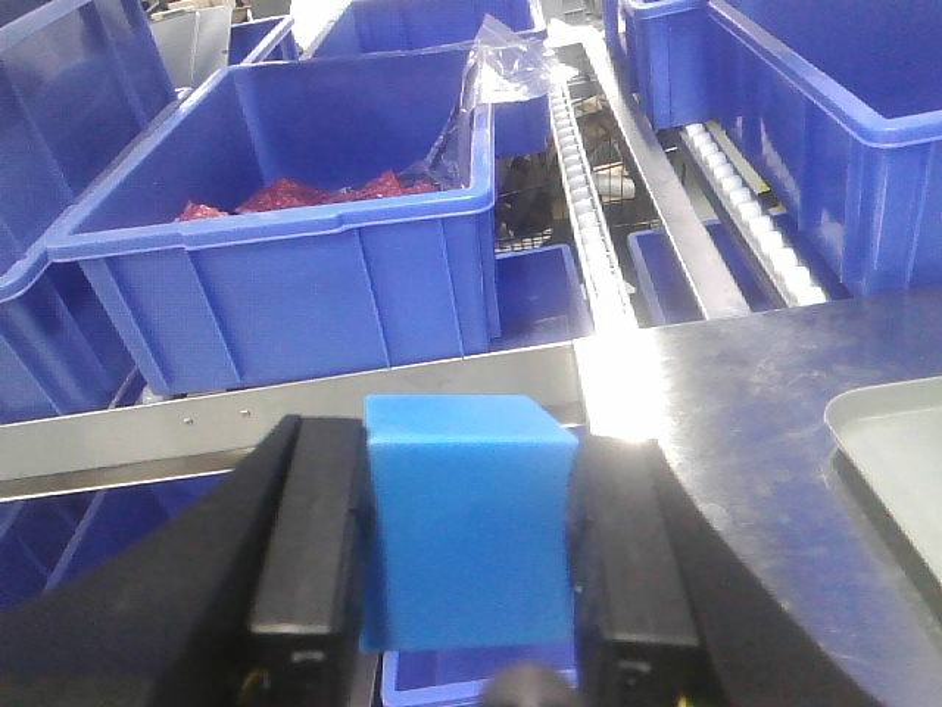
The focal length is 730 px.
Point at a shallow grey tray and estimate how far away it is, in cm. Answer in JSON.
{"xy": [885, 426], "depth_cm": 43.6}
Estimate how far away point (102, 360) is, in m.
0.687
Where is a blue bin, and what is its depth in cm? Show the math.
Pixel: (243, 301)
Edges: (49, 245), (493, 201)
Size in the image = √((493 − 49)² + (245 − 201)²) = 446 px
Actual size ≈ 33.5 cm
Depth = focal length × actual size / size in the image = 730 × 33.5 / 446 = 54.8 cm
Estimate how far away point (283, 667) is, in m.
0.080
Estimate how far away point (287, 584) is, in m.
0.087
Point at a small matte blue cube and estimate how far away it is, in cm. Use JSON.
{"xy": [468, 470], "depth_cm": 11.5}
